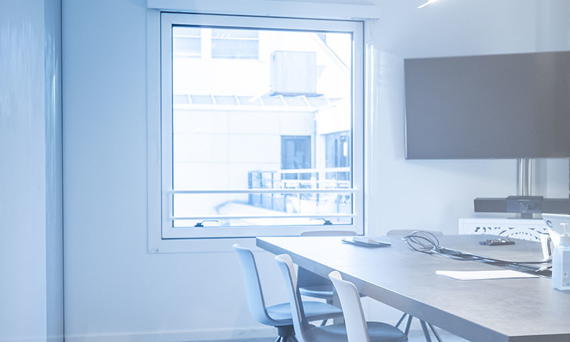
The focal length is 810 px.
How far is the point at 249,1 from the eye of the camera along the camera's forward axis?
21.1 feet

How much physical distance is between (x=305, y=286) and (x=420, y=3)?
115 inches

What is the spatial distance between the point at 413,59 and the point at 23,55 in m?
4.06

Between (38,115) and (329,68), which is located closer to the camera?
(38,115)

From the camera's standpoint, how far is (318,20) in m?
6.65

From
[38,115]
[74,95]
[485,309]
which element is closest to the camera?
[485,309]

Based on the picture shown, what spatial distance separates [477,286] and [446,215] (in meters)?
3.92

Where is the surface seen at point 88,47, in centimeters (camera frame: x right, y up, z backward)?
(-146, 93, -621)

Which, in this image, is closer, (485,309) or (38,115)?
(485,309)

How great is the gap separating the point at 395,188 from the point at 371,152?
36 centimetres

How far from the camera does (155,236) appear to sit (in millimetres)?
6301

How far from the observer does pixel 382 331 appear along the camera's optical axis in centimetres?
390

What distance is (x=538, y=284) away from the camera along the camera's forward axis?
116 inches

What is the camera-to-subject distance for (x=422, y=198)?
6716 millimetres

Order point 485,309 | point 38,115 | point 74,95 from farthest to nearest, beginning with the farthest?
point 74,95
point 38,115
point 485,309

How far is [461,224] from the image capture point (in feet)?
20.8

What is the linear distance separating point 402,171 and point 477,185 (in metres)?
0.68

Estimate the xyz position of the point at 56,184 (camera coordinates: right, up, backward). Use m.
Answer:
(-1.50, -0.09, -5.45)

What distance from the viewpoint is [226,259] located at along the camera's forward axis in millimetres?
6405

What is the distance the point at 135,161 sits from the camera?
628cm

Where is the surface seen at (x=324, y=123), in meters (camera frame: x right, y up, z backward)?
(0.34, 0.40, -6.80)

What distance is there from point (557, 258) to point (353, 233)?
301 centimetres

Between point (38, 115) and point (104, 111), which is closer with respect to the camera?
point (38, 115)
